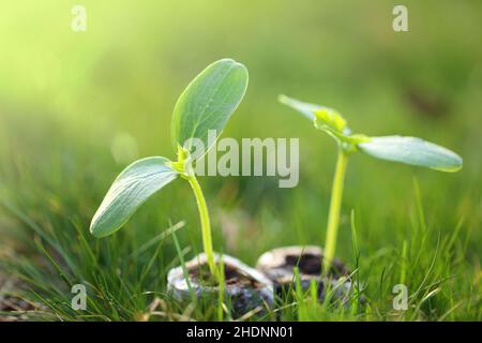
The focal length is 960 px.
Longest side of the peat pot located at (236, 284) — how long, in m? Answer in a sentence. At full length, the peat pot located at (236, 284) measures close to 0.040 meters.
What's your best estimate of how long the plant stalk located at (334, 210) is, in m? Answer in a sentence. A ruler laid along the plant stalk located at (334, 210) would read about 0.051 meters.
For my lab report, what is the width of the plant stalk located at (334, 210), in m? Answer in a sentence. To grasp the plant stalk located at (334, 210), the gripper must open about 0.004 meters.
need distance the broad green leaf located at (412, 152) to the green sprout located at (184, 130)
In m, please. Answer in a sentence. The Euclidean distance from the broad green leaf located at (412, 152) to the green sprout located at (184, 130) measures 0.086 meters.
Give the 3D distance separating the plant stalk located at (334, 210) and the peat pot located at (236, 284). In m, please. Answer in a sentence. The segment joining the plant stalk located at (334, 210) and the peat pot located at (236, 284) has a length of 0.056 meters.
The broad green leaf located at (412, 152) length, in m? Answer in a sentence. Measured end to end, the broad green leaf located at (412, 152) is approximately 0.039 meters.
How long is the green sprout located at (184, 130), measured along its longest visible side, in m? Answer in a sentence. The length of the green sprout located at (184, 130) is about 0.082 meters.
